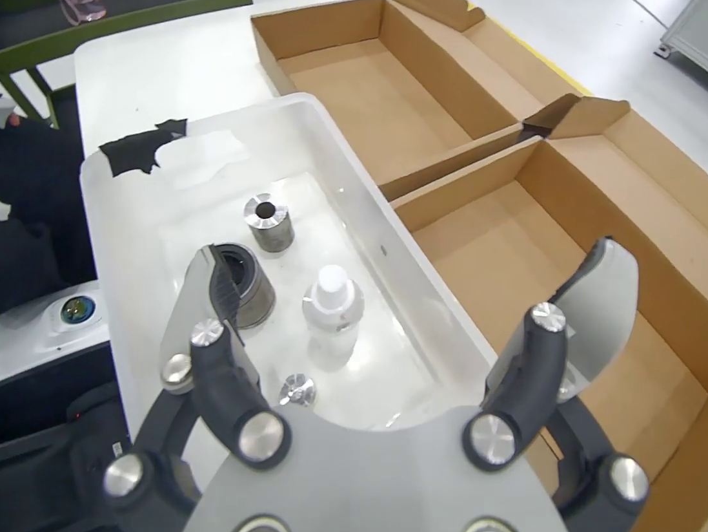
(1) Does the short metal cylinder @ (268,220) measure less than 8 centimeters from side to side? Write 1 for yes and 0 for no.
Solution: 1
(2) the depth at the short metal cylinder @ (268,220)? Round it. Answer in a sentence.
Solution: The short metal cylinder @ (268,220) sits about 27 centimeters away.
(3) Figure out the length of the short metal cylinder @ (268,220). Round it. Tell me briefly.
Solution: Roughly 6 centimeters at its longest.
